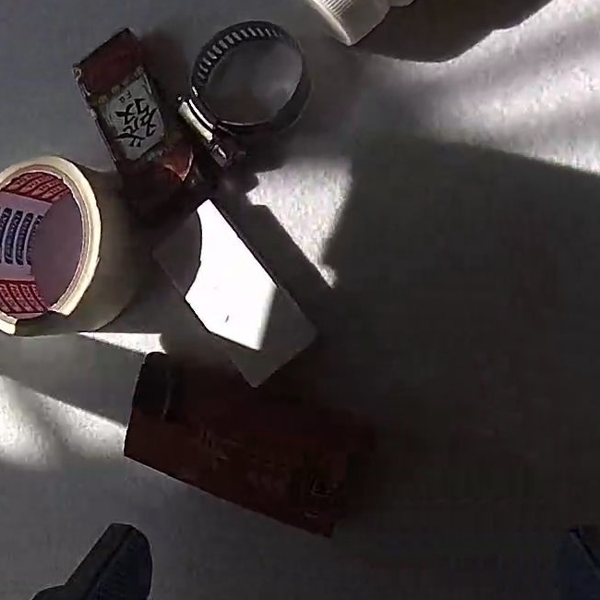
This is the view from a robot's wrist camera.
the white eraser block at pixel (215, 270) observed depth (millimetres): 151
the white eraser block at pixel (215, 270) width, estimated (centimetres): 2.3
